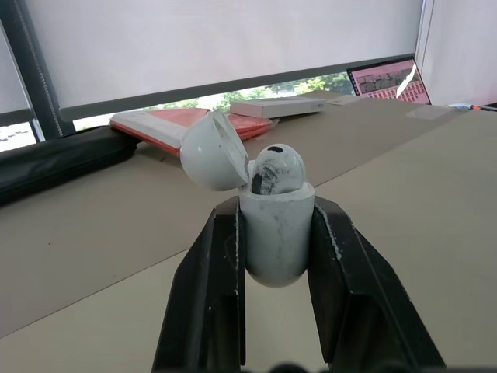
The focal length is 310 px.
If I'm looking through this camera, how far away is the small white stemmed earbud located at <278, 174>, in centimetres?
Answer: It's about 7.8 centimetres away.
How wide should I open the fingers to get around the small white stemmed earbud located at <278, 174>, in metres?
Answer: 0.014 metres wide.
